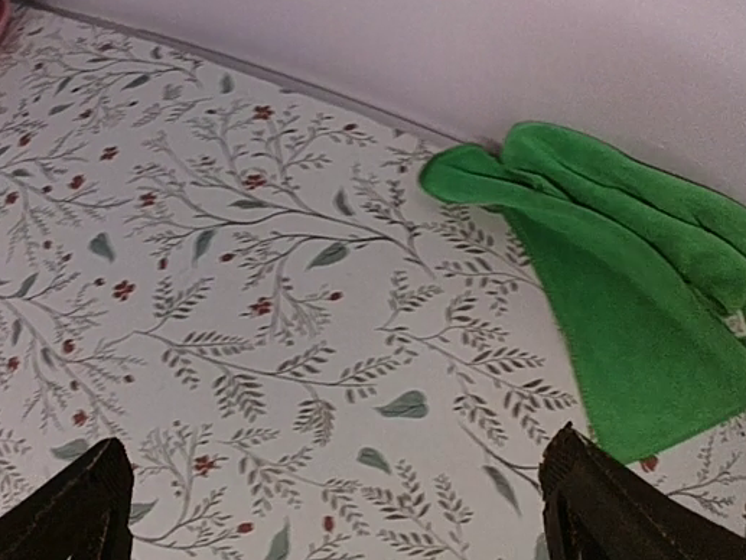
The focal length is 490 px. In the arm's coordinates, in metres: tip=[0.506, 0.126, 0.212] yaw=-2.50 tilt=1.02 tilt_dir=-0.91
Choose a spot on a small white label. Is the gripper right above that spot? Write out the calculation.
Small white label: pixel (735, 322)
Where the gripper would land: (353, 490)
Offset right in the picture ≈ 0.284 m
Offset up in the picture ≈ 0.069 m
Picture right, in the arm's axes = (cos(yaw), sin(yaw)) = (cos(-2.50), sin(-2.50)) = (-0.801, -0.598)
Picture up, in the arm's axes = (-sin(yaw), cos(yaw)) = (0.598, -0.801)
Move = offset right · picture right + offset up · picture up = 0.284 · (-0.801, -0.598) + 0.069 · (0.598, -0.801) = (-0.186, -0.225) m
Goal = tip + move = (0.506, 0.126) + (-0.186, -0.225) = (0.320, -0.099) m
Length of the move = √((-0.186)² + (-0.225)²) = 0.292 m
Lined up (within 0.02 m)? 0.292 ≥ 0.02, so no
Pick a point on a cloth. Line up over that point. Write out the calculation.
Cloth: pixel (644, 257)
Where the gripper would land: (353, 490)
Offset right in the picture ≈ 0.210 m
Offset up in the picture ≈ 0.126 m
Picture right, in the arm's axes = (cos(yaw), sin(yaw)) = (cos(-2.50), sin(-2.50)) = (-0.801, -0.598)
Picture up, in the arm's axes = (-sin(yaw), cos(yaw)) = (0.598, -0.801)
Move = offset right · picture right + offset up · picture up = 0.210 · (-0.801, -0.598) + 0.126 · (0.598, -0.801) = (-0.093, -0.227) m
Goal = tip + move = (0.506, 0.126) + (-0.093, -0.227) = (0.413, -0.101) m
Length of the move = √((-0.093)² + (-0.227)²) = 0.245 m
Lined up already (within 0.02 m)? 0.245 ≥ 0.02, so no
